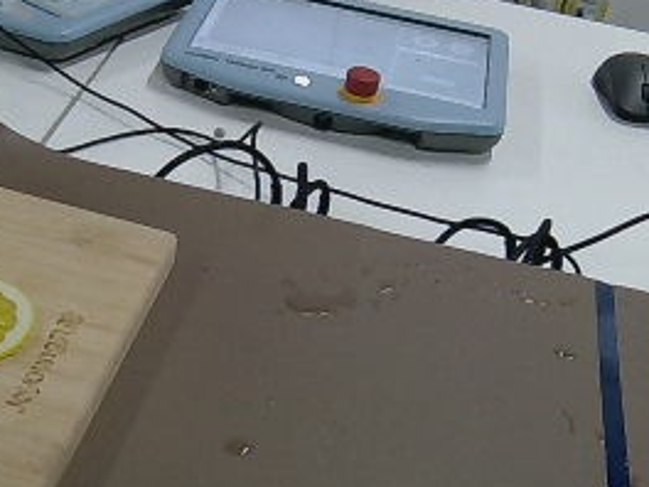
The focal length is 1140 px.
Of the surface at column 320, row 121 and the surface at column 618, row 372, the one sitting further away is the surface at column 320, row 121.
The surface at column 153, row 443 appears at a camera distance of 484 millimeters.
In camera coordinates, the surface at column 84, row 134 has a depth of 893 millimeters.
